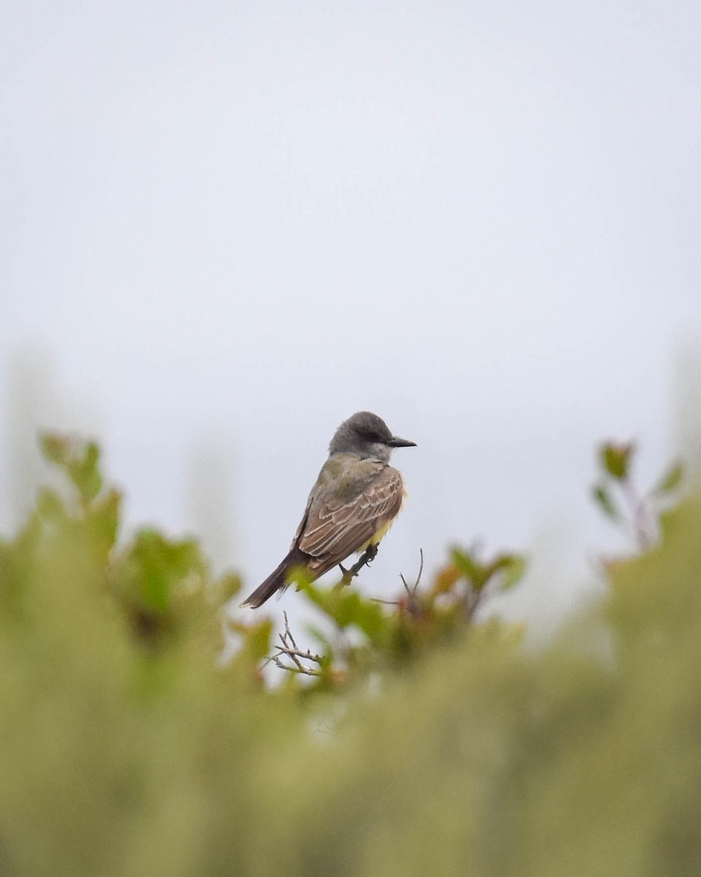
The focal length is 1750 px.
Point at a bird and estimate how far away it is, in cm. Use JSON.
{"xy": [343, 504], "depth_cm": 151.1}
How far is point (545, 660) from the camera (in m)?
0.650
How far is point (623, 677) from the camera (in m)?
0.647
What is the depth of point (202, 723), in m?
0.654
